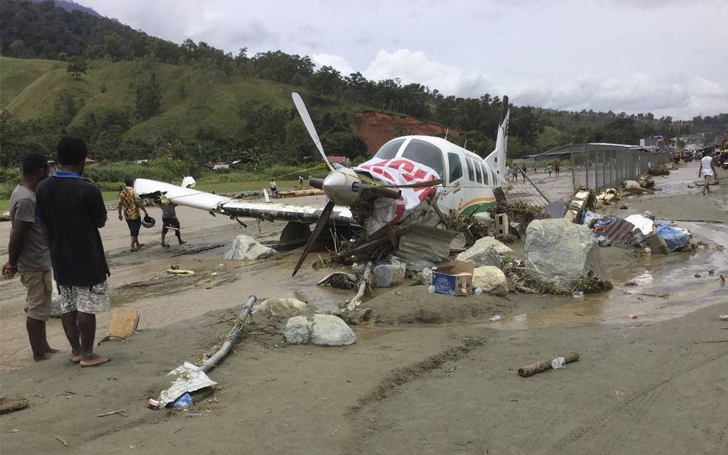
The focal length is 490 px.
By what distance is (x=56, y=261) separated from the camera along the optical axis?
432 centimetres

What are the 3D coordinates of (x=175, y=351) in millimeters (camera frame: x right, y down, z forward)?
(-1792, 1187, 4707)

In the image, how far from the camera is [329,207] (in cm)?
864

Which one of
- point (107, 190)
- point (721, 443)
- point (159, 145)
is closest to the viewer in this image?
point (721, 443)

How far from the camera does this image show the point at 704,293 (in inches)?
269

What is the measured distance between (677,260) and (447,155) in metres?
4.84

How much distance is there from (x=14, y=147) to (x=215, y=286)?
6962 centimetres

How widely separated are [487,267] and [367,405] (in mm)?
4168

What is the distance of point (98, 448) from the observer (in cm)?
292

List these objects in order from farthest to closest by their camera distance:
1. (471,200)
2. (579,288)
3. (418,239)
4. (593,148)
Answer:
(593,148), (471,200), (418,239), (579,288)

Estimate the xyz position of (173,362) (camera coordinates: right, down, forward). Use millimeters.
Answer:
(-1706, 1209, 4414)

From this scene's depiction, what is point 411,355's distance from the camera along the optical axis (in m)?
4.66

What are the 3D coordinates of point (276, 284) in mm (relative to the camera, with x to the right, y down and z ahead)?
(-1531, 1006, 8648)

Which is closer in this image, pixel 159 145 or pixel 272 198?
pixel 272 198

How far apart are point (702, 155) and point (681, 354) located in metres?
68.2

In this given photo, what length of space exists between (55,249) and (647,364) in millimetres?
5223

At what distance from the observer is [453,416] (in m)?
3.41

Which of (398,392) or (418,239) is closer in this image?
(398,392)

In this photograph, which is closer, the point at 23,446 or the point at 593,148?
the point at 23,446

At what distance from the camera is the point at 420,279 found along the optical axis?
7.97 m

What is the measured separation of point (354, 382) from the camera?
13.2 ft

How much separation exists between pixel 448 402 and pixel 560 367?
1217mm

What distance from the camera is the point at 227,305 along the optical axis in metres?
7.07
